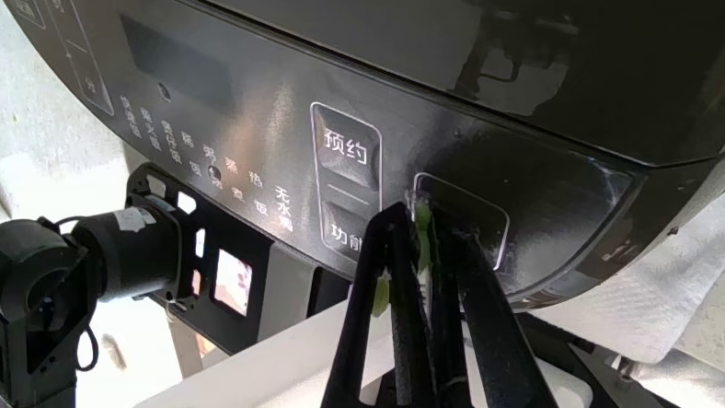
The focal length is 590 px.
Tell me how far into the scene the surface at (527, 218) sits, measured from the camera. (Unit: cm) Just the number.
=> 11.5
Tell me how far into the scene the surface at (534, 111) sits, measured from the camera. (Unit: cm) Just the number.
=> 10.2
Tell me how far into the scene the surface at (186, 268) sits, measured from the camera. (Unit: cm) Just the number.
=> 58.6
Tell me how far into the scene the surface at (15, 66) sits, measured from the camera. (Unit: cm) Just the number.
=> 76.4
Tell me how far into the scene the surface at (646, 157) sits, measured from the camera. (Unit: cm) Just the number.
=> 9.5
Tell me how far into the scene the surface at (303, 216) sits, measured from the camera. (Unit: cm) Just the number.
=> 16.4
